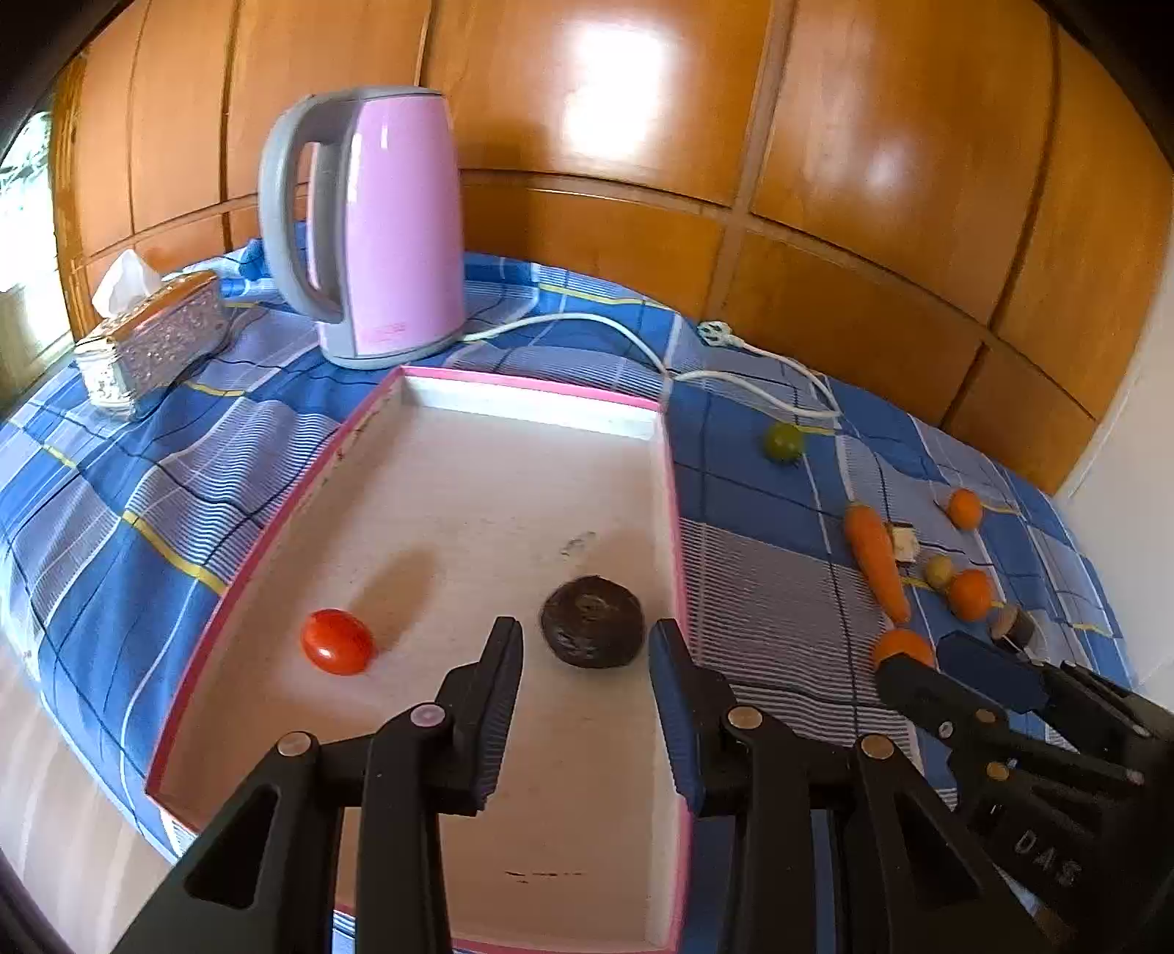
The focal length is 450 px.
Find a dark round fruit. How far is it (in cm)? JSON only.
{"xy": [593, 624], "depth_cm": 17.5}
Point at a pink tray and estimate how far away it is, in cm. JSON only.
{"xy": [462, 494], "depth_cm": 24.7}
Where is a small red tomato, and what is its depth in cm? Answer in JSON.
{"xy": [336, 641], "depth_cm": 15.0}
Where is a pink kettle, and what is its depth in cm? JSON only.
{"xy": [385, 279], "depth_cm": 29.4}
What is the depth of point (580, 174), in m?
0.397
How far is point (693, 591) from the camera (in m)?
0.228
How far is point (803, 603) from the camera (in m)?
0.233
